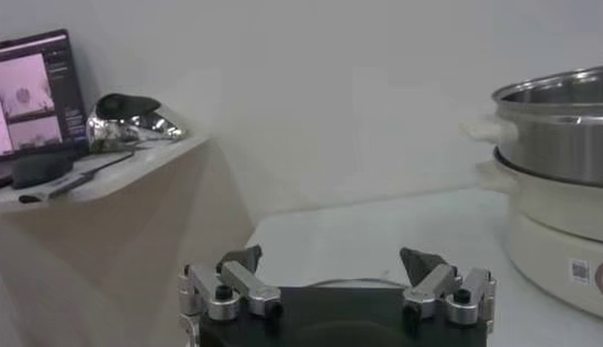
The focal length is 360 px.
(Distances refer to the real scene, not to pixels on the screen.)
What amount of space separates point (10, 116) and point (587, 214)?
3.365 feet

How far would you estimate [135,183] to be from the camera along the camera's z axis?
850 mm

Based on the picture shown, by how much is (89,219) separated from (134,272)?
0.17m

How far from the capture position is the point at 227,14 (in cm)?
71.2

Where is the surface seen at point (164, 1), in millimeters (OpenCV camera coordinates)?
(-274, -344, 724)

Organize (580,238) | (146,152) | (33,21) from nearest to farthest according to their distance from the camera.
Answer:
1. (580,238)
2. (146,152)
3. (33,21)

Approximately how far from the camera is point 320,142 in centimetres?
75.4

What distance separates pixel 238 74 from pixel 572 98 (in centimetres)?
57.6

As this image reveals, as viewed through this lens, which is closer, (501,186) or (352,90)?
(501,186)

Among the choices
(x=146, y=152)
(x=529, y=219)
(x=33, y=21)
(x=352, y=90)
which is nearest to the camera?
(x=529, y=219)

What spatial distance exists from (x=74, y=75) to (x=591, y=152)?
87.0 centimetres

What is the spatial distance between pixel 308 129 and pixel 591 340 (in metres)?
0.55

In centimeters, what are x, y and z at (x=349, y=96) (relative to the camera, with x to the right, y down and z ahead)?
(9.7, -15.5, 71.7)

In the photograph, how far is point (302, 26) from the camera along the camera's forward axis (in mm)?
695

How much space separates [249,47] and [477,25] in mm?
436

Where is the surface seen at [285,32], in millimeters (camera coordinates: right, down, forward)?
(-32, -276, 703)

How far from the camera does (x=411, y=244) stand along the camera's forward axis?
0.57 m

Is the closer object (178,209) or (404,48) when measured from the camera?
(404,48)

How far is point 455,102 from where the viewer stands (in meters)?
0.69

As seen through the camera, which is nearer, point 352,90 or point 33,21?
point 352,90

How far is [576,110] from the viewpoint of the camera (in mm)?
295

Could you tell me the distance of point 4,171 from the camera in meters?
0.66

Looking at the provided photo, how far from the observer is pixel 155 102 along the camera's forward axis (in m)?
0.72
